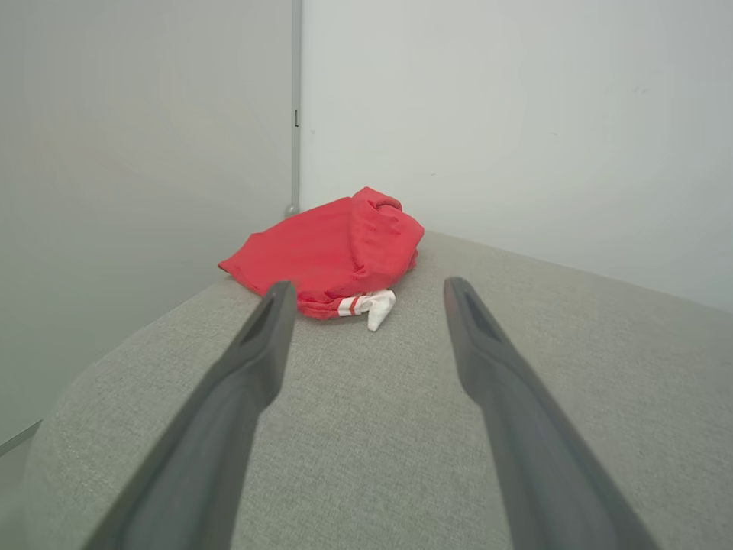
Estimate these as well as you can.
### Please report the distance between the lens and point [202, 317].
~37.1 centimeters

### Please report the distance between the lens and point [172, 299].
~67.0 centimeters

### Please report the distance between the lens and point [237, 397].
~7.2 centimeters

